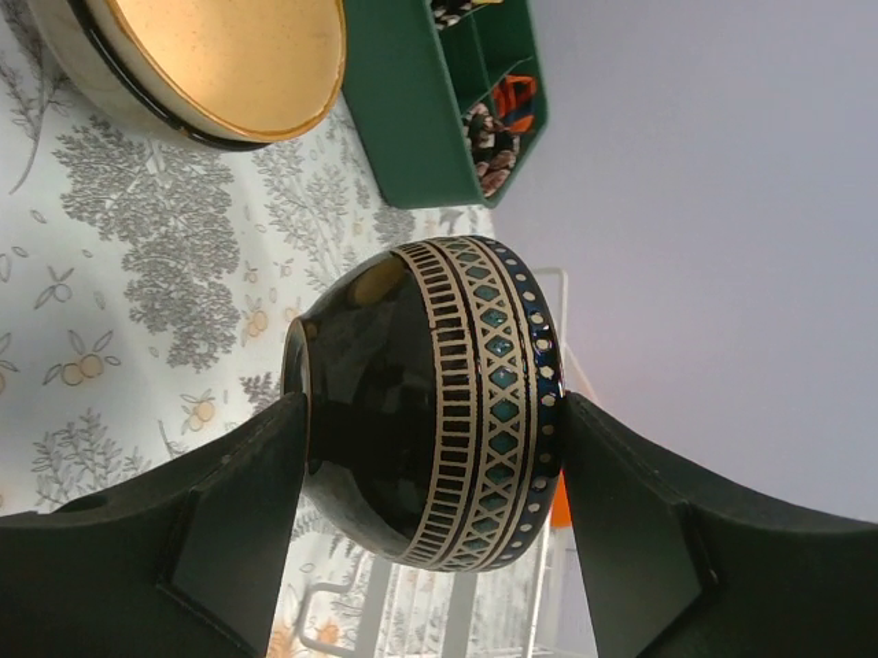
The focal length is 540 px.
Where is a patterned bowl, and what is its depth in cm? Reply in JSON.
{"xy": [439, 427], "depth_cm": 13.2}
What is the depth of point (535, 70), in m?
0.521
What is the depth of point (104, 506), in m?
0.073
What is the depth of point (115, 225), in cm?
23.0
